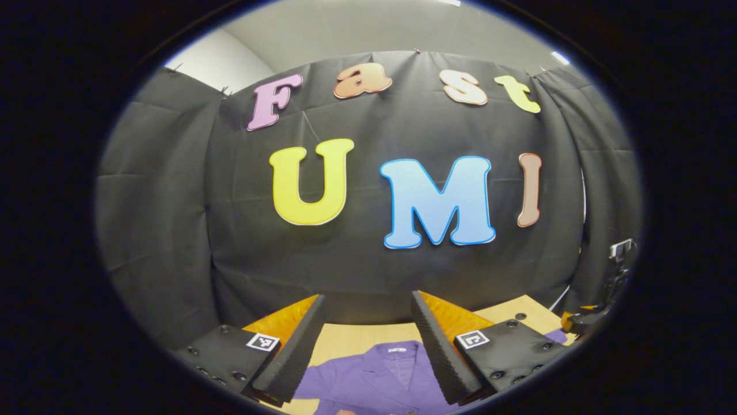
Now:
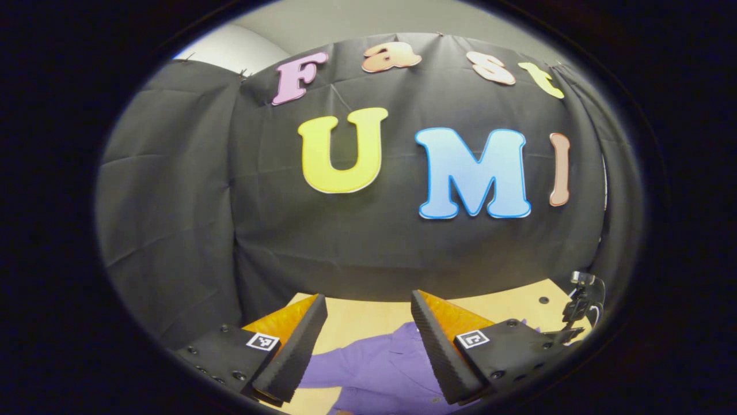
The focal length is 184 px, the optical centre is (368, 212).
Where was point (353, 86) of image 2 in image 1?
[324, 113]
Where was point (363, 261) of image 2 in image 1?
[332, 288]
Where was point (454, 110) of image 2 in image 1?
[419, 139]
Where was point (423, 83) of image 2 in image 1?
[392, 109]
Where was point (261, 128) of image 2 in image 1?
[236, 155]
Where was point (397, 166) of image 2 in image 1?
[363, 198]
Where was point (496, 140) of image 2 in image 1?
[459, 169]
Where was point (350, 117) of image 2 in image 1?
[318, 149]
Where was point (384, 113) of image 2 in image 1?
[351, 144]
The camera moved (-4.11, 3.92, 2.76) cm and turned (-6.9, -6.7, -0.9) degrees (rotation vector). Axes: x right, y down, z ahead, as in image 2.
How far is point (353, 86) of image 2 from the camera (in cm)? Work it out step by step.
In image 1: (324, 113)
Lens distortion: too large to triangulate
Estimated depth ≈ 54.3 cm
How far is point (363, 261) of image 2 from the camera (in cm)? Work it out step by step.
In image 1: (332, 288)
Lens distortion: too large to triangulate
Estimated depth ≈ 61.9 cm
